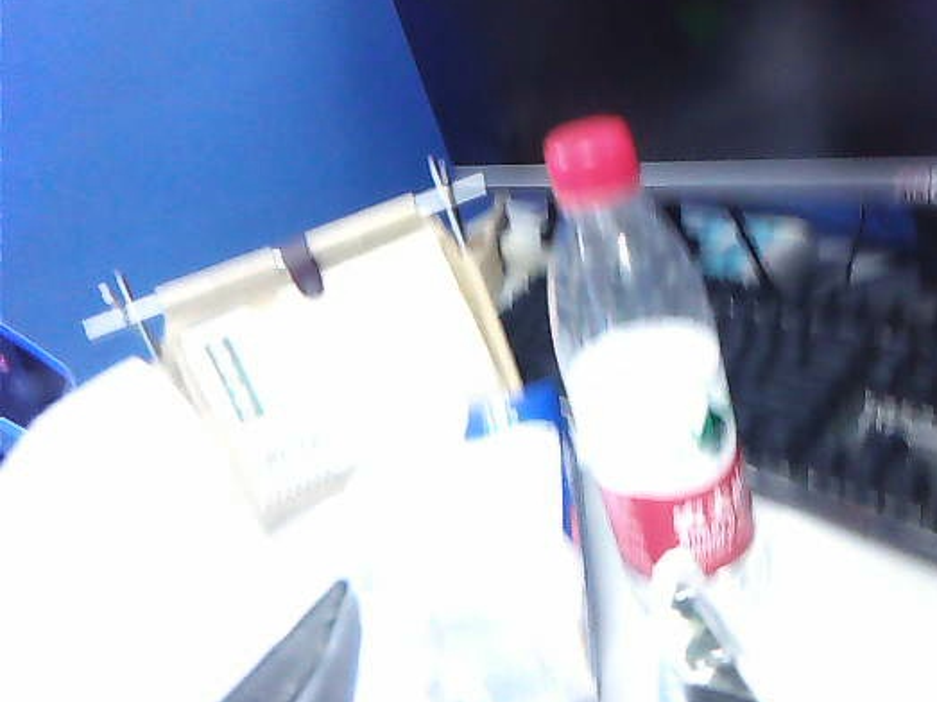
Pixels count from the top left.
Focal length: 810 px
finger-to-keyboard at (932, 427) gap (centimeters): 34.0
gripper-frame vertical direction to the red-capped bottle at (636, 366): down
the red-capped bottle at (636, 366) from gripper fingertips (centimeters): 20.3
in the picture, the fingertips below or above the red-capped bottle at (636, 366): below
